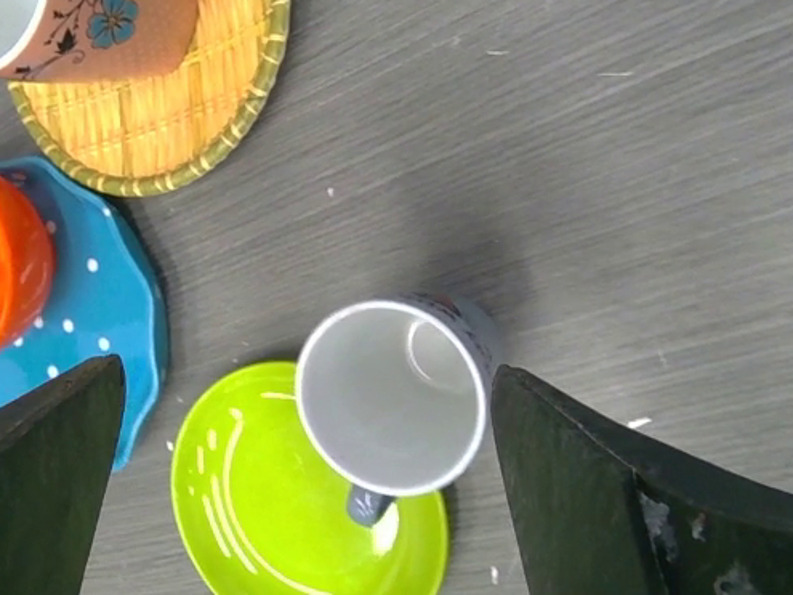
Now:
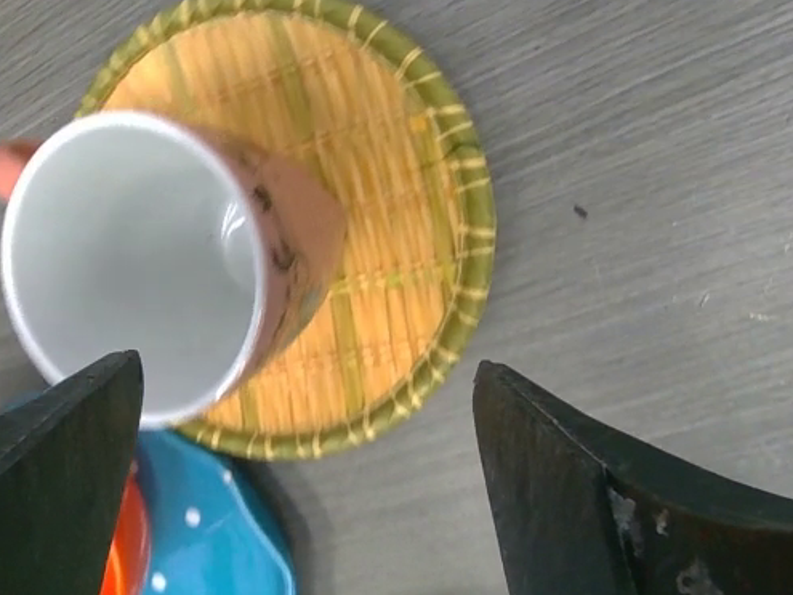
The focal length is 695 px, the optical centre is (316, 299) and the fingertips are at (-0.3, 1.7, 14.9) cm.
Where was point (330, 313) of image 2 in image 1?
[187, 78]
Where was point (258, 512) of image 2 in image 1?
[134, 248]
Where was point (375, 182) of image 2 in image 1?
out of view
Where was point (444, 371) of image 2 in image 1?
[254, 105]
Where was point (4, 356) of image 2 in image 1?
out of view
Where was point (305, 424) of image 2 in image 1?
[164, 166]
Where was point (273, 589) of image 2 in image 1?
[152, 332]
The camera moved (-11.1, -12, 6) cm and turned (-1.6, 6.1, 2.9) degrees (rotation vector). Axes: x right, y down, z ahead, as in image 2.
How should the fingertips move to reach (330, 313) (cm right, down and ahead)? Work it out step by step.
In image 1: (187, 78)
Lens distortion: small
Without the rotation = (187, 78) rotated by (1.6, -6.1, -2.9) degrees = (95, 59)
Shift in y = 59 - 313 = -254 px
Pixels from centre = 59 - 299 = -240 px
Depth = (focal length × move down - pixels from centre × move ahead) / shift = (695 × (-12) - (-240) × 6) / (-254) = (-8340 - (-1440)) / (-254) = -6900 / (-254) = 27.2 cm
Right of the camera = (x - centre x) × depth / focal length = (330 - 316) × 27.2 / 695 = 0.5 cm
Down from the camera = (y - centre y) × depth / focal length = (313 - 299) × 27.2 / 695 = 0.5 cm
From the fingertips = (right, down, depth) - fingertips = (0.5, 0.5, 27.2) - (-0.3, 1.7, 14.9) = (0.8, -1.2, 12.3) cm
Would the fingertips close on that exact spot? no
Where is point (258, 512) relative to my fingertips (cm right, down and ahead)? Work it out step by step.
In image 1: (134, 248)
Lens distortion: small
Without the rotation = (134, 248) rotated by (1.6, -6.1, -2.9) degrees = (49, 238)
Shift in y = 238 - 512 = -274 px
Pixels from centre = 238 - 299 = -61 px
Depth = (focal length × move down - pixels from centre × move ahead) / shift = (695 × (-12) - (-61) × 6) / (-274) = (-8340 - (-366)) / (-274) = -7974 / (-274) = 29.1 cm
Right of the camera = (x - centre x) × depth / focal length = (258 - 316) × 29.1 / 695 = -2.4 cm
Down from the camera = (y - centre y) × depth / focal length = (512 - 299) × 29.1 / 695 = 8.9 cm
From the fingertips = (right, down, depth) - fingertips = (-2.4, 8.9, 29.1) - (-0.3, 1.7, 14.9) = (-2.1, 7.2, 14.2) cm
Would the fingertips close on that exact spot? no
